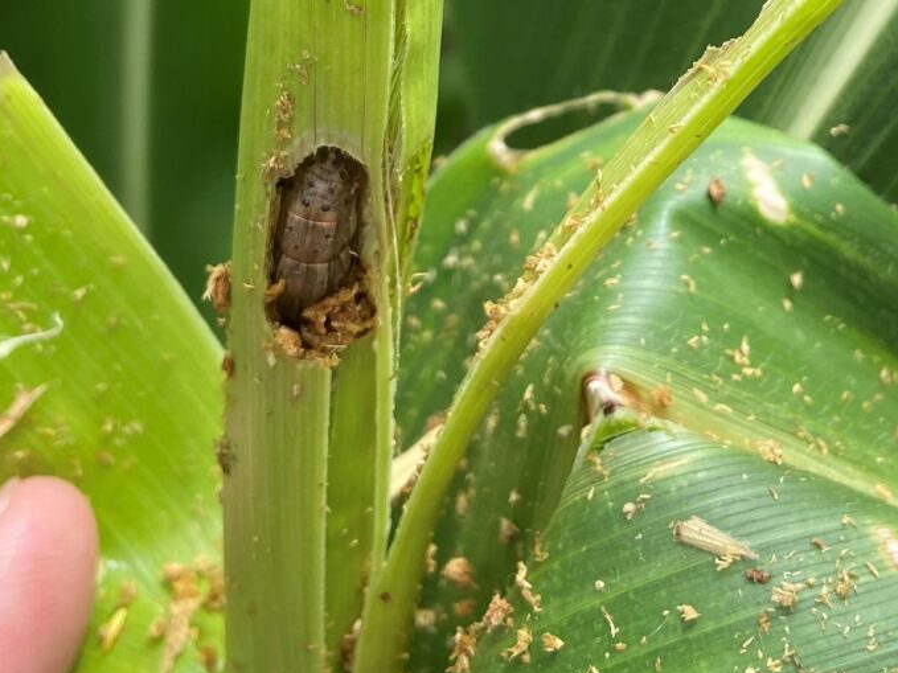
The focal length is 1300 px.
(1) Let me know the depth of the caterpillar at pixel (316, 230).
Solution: About 10.4 cm from the camera.
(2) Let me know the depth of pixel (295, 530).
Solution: About 12.0 cm from the camera.
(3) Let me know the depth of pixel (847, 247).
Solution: About 14.2 cm from the camera.
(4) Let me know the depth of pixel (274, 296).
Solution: About 10.8 cm from the camera.
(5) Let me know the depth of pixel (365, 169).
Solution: About 10.2 cm from the camera.
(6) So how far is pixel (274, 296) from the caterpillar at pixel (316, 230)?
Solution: Somewhere around 0.7 cm.
